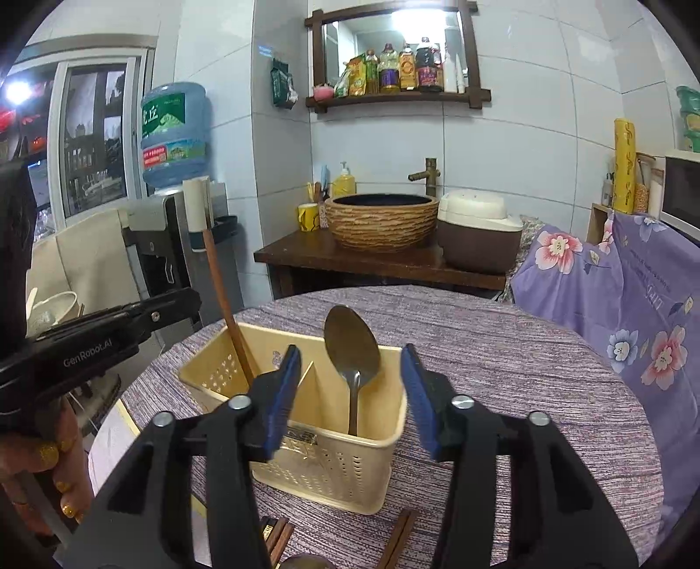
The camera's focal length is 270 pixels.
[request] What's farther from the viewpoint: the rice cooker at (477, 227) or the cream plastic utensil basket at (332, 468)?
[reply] rice cooker
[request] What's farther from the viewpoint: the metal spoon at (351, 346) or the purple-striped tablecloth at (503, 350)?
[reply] purple-striped tablecloth
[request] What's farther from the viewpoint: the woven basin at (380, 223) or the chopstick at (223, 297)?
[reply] woven basin
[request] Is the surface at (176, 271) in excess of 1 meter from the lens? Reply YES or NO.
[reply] NO
